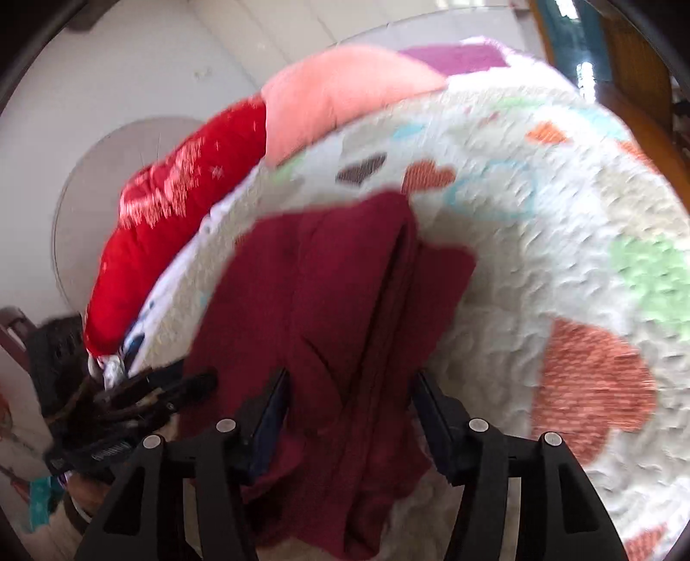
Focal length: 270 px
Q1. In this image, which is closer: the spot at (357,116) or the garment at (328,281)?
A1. the garment at (328,281)

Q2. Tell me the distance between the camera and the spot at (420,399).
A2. 9.8 cm

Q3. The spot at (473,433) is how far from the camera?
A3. 6.7 cm

